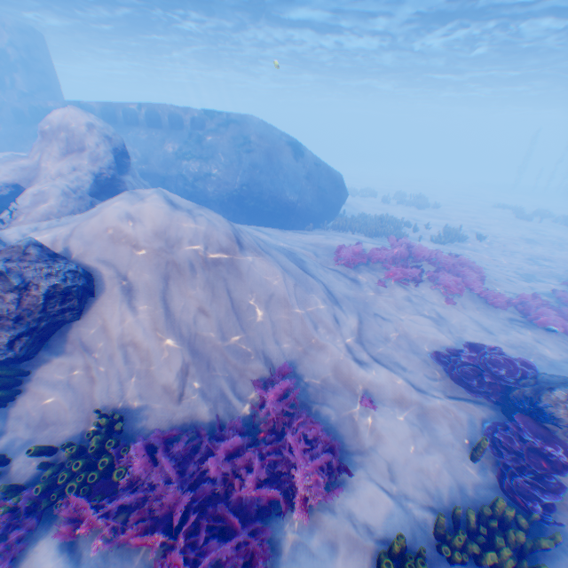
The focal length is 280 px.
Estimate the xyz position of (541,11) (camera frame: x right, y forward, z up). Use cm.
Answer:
(1472, 1622, 1553)

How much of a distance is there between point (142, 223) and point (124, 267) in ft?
3.53

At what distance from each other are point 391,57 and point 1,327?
3456 centimetres

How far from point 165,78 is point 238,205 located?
4643cm

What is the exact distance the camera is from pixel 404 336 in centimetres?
888

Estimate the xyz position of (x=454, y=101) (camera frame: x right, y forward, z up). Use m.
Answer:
(30.44, 50.59, 32.49)

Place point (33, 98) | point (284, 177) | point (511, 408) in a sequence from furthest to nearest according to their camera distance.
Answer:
point (33, 98)
point (284, 177)
point (511, 408)

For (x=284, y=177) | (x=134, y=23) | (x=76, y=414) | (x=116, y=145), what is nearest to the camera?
(x=76, y=414)

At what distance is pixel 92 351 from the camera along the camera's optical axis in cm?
571

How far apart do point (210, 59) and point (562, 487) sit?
42.3 metres

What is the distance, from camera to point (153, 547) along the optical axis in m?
4.22

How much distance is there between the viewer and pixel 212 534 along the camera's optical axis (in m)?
4.34

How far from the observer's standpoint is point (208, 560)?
3.90 m

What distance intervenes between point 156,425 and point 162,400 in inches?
18.1

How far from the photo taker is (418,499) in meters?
5.13

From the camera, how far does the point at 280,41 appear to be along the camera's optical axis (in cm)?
2438

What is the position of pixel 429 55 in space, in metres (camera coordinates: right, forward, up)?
(13.02, 25.48, 20.51)

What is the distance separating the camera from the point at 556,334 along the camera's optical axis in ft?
32.8

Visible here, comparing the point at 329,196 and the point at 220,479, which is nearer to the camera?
the point at 220,479

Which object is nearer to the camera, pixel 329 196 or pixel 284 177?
pixel 284 177

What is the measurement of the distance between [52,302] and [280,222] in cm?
1264

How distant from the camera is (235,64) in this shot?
3384 centimetres

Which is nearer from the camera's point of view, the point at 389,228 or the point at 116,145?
the point at 116,145
